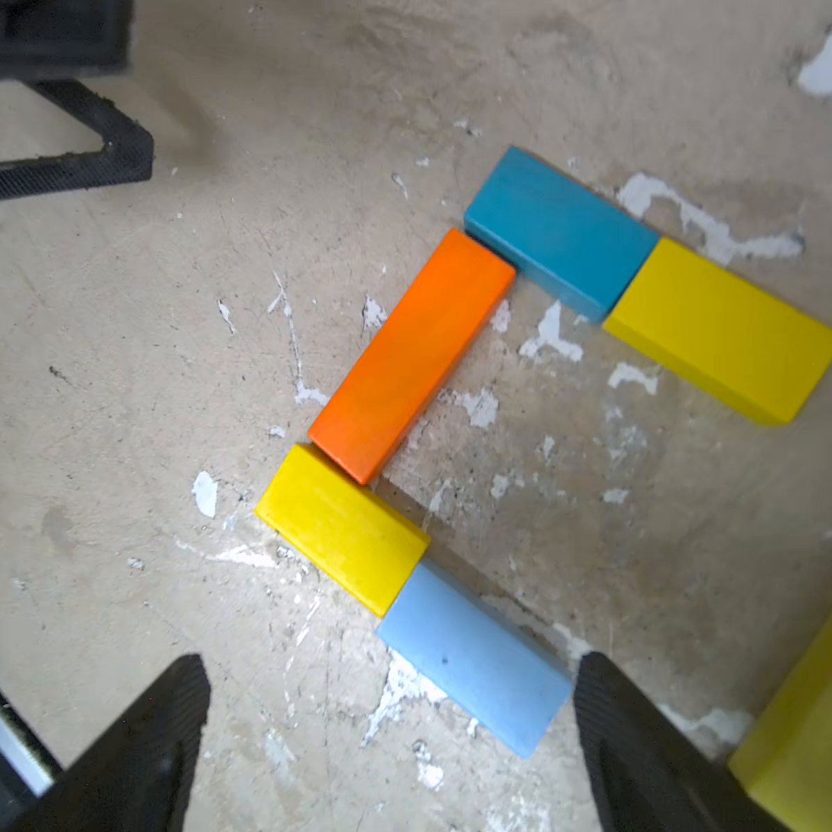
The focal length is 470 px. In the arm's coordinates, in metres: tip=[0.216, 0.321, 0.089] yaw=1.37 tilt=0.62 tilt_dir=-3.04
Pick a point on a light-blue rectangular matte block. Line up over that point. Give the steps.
Light-blue rectangular matte block: pixel (473, 655)
Going straight down, the gripper lands at: (428, 599)
Error right in the image: about 0.015 m
Error up in the image: about -0.016 m
Image right, in the arm's axes = (cos(yaw), sin(yaw)) = (cos(1.37), sin(1.37)) = (0.199, 0.980)
Image up, in the arm's axes = (-sin(yaw), cos(yaw)) = (-0.980, 0.199)
Move = error right * image right + error up * image up = 0.015 * (0.199, 0.980) + (-0.016) * (-0.980, 0.199) = (0.019, 0.012) m
Target = tip + move = (0.216, 0.321) + (0.019, 0.012) = (0.235, 0.333) m
Length of the move = sqrt(0.019^2 + 0.012^2) = 0.022 m
Lined up before moving (within 0.02 m)? 0.022 >= 0.02, so no
